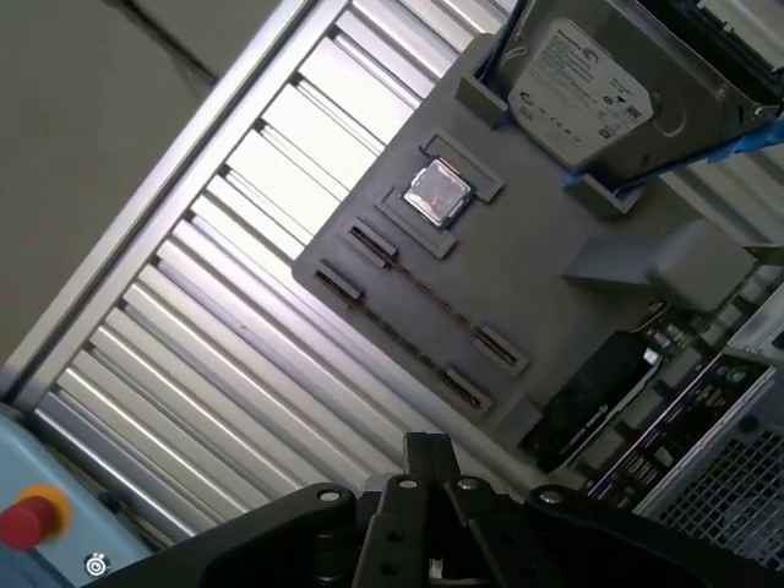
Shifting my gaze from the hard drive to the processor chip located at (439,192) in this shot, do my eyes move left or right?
left
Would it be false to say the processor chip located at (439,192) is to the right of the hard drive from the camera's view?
yes
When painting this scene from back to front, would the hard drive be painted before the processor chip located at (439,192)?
no
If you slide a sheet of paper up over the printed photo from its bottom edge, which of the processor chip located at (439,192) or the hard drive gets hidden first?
the processor chip
